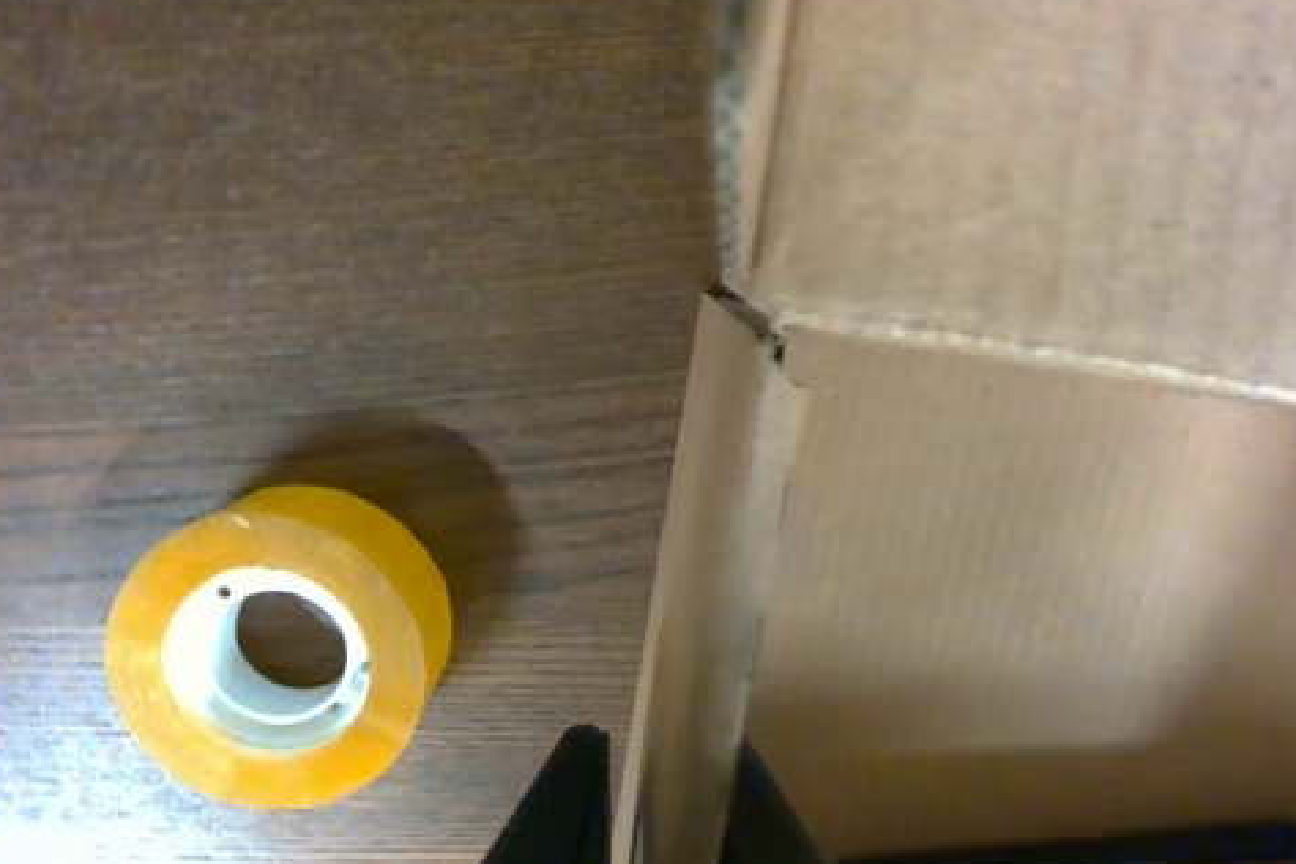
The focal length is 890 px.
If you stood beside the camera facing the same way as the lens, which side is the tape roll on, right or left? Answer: Left.
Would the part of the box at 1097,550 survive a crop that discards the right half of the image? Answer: No.
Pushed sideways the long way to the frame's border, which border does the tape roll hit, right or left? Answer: Right.
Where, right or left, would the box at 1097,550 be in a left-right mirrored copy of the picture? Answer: Left.
